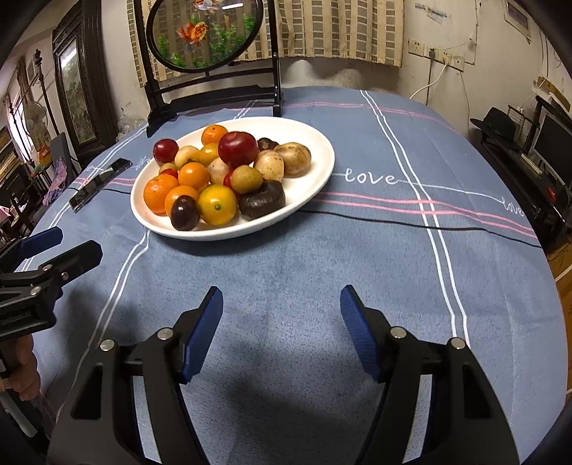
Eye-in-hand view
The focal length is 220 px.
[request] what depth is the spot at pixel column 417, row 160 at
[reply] About 10.3 in
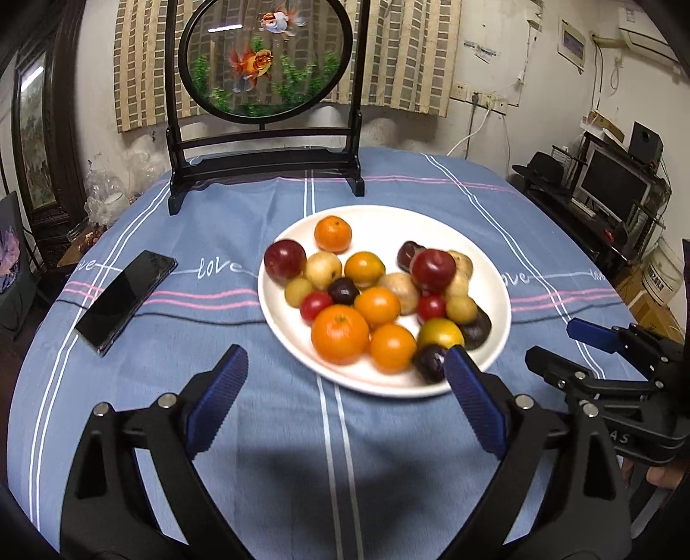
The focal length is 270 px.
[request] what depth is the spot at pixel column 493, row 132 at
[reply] About 40.3 in
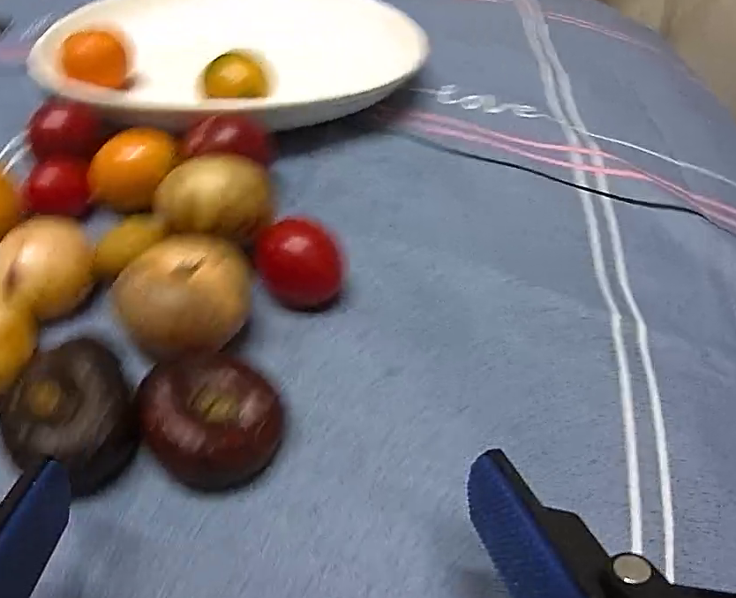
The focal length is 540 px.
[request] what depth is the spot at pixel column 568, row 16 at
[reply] About 20.6 in
